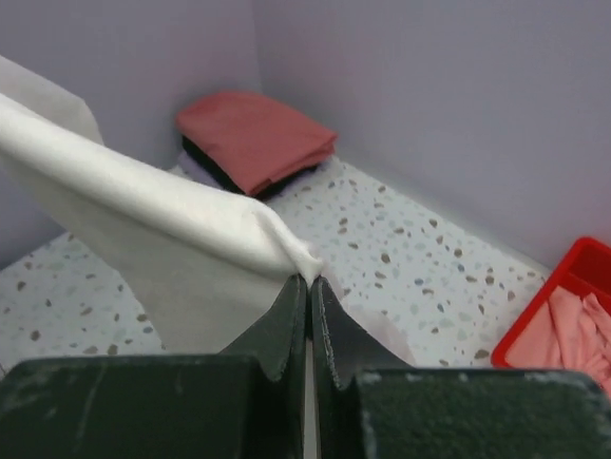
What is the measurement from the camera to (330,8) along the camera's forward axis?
74.5cm

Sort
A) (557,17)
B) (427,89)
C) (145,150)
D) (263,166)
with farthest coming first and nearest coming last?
(145,150) > (263,166) > (427,89) > (557,17)

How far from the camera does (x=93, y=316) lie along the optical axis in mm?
679

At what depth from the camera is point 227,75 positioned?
93.8cm

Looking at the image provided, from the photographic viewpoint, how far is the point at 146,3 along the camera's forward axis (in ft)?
2.379

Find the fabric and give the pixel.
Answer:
(178,243)

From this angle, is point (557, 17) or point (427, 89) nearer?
point (557, 17)

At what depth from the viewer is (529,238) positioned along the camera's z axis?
717 mm

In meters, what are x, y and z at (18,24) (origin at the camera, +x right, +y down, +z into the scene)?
(-0.419, -0.299, 0.611)

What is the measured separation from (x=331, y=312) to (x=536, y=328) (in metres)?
0.628

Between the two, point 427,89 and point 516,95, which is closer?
point 516,95

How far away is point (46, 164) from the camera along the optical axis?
0.465 ft

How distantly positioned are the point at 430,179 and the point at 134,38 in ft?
1.976

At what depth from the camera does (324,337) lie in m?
0.088

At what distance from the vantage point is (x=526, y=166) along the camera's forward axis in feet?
2.120

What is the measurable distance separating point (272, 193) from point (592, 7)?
56.5cm

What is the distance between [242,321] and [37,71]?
0.692 meters

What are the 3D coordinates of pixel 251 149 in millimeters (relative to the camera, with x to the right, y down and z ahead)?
(-103, -154, 804)
